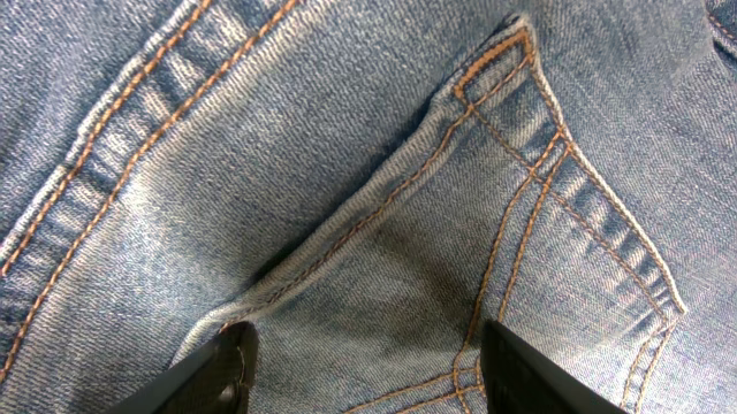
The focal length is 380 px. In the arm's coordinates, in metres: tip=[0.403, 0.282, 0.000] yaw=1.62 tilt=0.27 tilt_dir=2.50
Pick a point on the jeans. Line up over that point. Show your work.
Jeans: pixel (364, 174)
Where the gripper would land: (358, 312)
Offset right in the image: about 0.002 m
Offset up in the image: about 0.040 m
Image right, in the arm's axes = (cos(yaw), sin(yaw)) = (cos(1.62), sin(1.62)) = (-0.049, 0.999)
Image up, in the arm's axes = (-sin(yaw), cos(yaw)) = (-0.999, -0.049)
Move = offset right * image right + offset up * image up = 0.002 * (-0.049, 0.999) + 0.040 * (-0.999, -0.049) = (-0.040, 0.000) m
New position = tip + move = (0.403, 0.282) + (-0.040, 0.000) = (0.363, 0.282) m
Length of the move = sqrt((-0.040)^2 + 0.000^2) = 0.040 m
Lined up before moving (within 0.02 m)? 0.040 >= 0.02, so no
